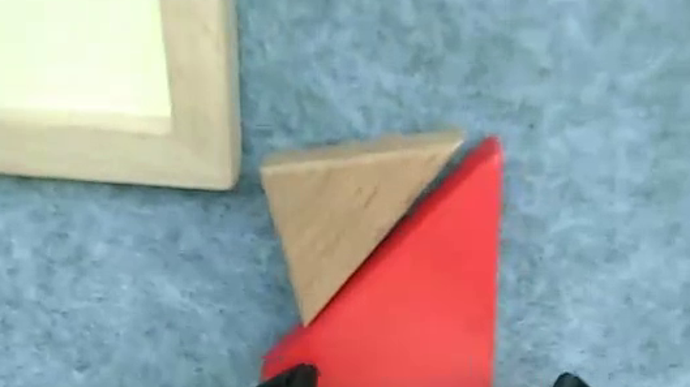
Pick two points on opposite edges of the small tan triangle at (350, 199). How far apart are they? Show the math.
Actual size ≈ 2.2 cm
Edges: (294, 151), (388, 232)
Apparent size = √((388 − 294)² + (232 − 151)²) = 124 px
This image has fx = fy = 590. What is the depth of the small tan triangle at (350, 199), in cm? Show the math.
Distance from the camera = focal length × actual size / apparent size = 590 × 2.2 / 124 = 10.5 cm
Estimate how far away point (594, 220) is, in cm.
11.2
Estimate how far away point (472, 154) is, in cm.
10.4
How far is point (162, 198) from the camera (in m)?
0.114
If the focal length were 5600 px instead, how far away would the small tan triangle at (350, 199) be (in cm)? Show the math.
Distance from the camera = focal length × actual size / apparent size = 5600 × 2.2 / 124 = 99.4 cm
